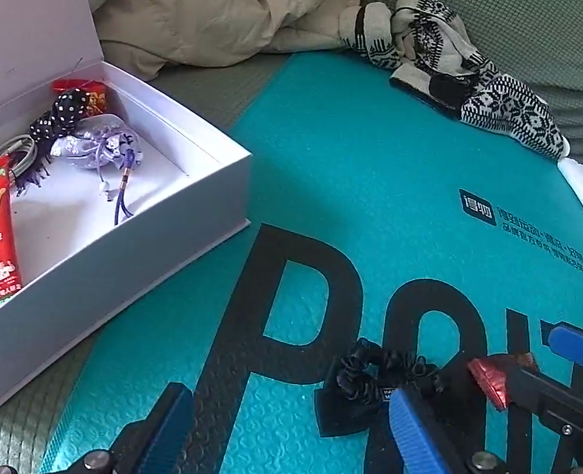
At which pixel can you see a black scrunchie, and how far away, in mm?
(370, 380), 208 mm

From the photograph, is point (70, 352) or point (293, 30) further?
point (293, 30)

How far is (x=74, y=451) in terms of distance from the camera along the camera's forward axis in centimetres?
15.6

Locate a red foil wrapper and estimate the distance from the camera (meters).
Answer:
[493,383], 0.224 meters

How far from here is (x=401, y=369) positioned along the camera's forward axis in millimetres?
219

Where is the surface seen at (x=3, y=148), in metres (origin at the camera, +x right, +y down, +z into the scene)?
(-0.310, -0.111, 0.291)

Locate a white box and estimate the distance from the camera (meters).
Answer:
[204,194], 0.229 meters

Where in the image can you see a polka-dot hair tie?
(64, 112)

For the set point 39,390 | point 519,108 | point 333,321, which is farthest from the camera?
point 519,108

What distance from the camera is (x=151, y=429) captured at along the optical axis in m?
0.08

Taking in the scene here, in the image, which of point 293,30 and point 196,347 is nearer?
point 196,347

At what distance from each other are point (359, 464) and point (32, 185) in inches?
14.50

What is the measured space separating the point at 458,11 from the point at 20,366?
2.758 ft

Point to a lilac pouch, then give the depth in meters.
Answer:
(93, 147), 0.281 meters

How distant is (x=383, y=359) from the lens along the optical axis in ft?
0.72

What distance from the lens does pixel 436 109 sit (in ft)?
1.79

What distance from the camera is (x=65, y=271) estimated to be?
16.7cm

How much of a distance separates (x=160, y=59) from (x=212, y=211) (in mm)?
329

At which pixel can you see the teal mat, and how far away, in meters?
(327, 194), 0.340 meters

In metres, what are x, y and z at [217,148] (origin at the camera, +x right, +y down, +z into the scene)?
(-0.055, -0.068, 0.263)

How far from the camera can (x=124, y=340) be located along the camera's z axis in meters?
0.21

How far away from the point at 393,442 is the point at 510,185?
1.326 feet

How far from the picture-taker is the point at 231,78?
1.565ft
